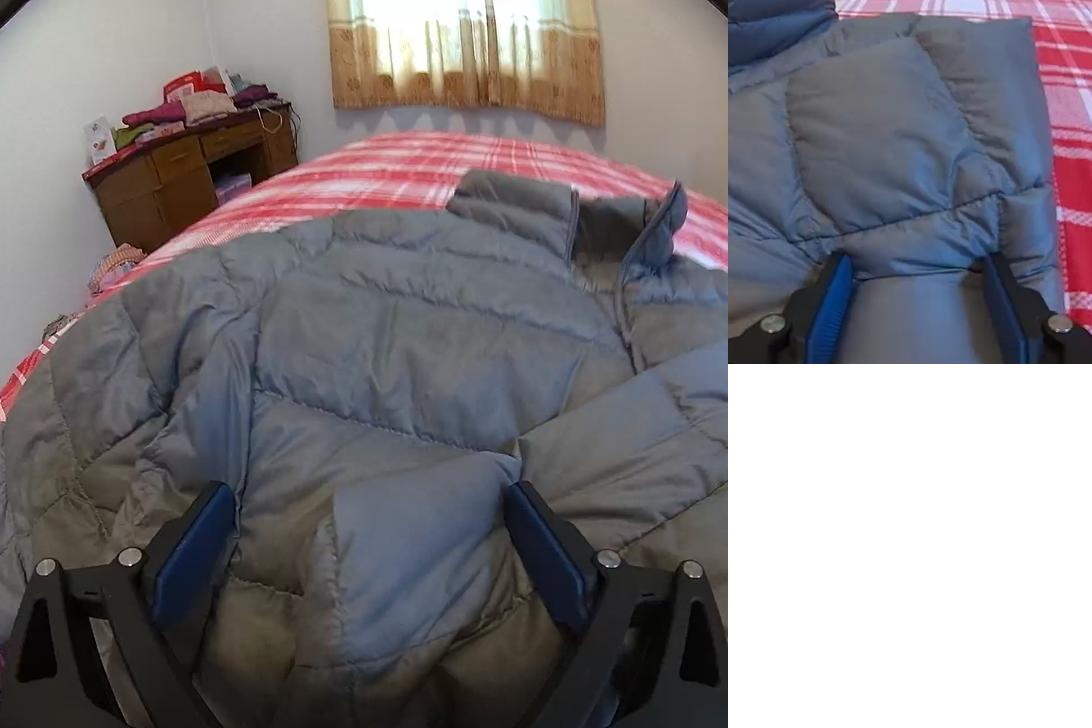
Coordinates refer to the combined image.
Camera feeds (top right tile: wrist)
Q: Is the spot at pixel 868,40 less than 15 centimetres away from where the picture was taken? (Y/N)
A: N
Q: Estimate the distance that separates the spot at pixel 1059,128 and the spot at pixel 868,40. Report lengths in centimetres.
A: 13.5
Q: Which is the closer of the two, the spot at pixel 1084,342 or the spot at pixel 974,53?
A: spot at pixel 1084,342
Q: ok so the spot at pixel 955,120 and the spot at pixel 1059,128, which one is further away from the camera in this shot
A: spot at pixel 1059,128
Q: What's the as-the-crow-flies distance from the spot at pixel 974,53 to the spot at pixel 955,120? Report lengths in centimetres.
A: 4.4
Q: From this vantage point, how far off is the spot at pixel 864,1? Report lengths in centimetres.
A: 34.5
